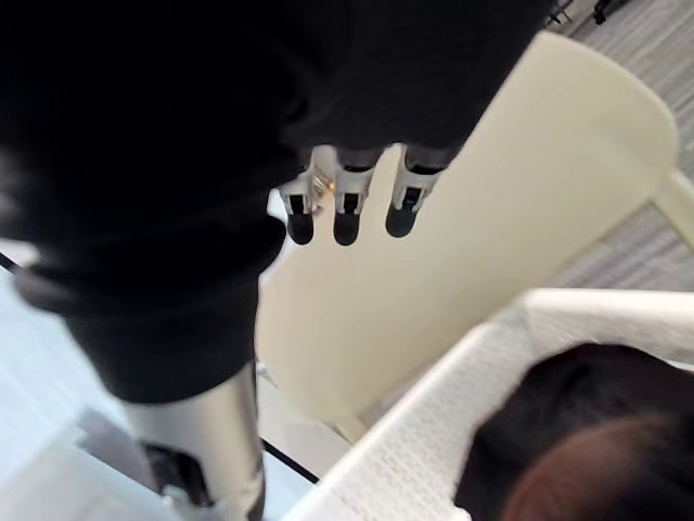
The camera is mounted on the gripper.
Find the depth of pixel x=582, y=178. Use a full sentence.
The distance from the camera to pixel x=582, y=178 comes out to 23.0 centimeters.
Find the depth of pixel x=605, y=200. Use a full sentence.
The distance from the camera to pixel x=605, y=200 comes out to 23.0 centimeters.
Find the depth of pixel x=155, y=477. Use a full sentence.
The distance from the camera to pixel x=155, y=477 comes out to 6.8 centimeters.
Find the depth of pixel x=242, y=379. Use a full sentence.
The distance from the camera to pixel x=242, y=379 comes out to 6.5 centimeters.
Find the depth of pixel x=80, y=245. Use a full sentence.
The distance from the camera to pixel x=80, y=245 comes out to 4.5 centimeters.
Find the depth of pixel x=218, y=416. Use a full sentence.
The distance from the camera to pixel x=218, y=416 comes out to 6.4 centimeters.
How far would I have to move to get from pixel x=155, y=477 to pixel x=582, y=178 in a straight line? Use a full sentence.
The direct distance between pixel x=155, y=477 and pixel x=582, y=178 works out to 28.9 centimeters.
